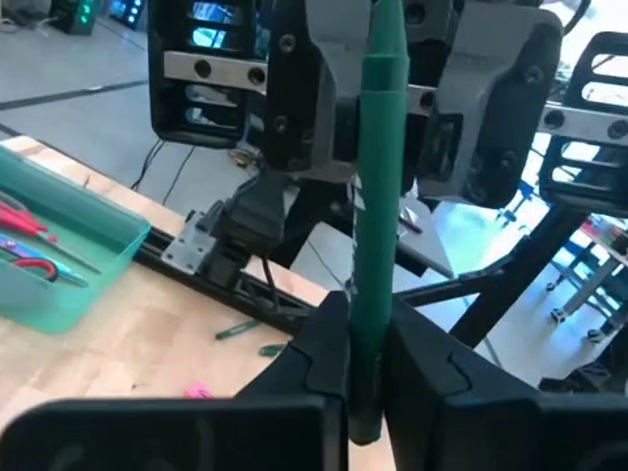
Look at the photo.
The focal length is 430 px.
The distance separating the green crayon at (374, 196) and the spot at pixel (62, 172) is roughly twenty-nine inches.
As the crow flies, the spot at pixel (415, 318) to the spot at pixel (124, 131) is one hundred thirty-five inches.
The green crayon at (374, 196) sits three inches from the camera.
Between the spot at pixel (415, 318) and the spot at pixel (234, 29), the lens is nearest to the spot at pixel (415, 318).
